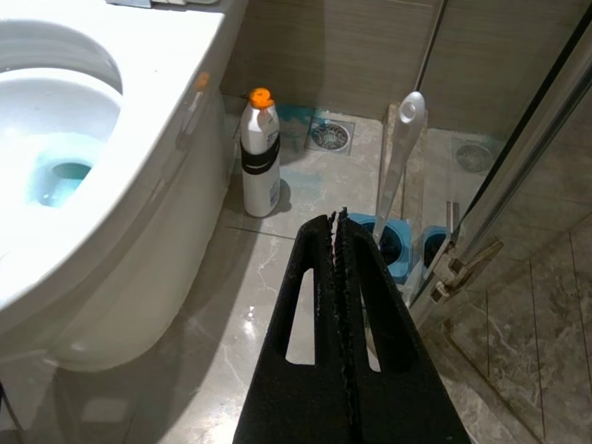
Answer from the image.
Q: How wide is the white bottle from the gripper's point of view?
A: 61 millimeters
Q: From the camera, how far is the white bottle?
A: 685 millimeters
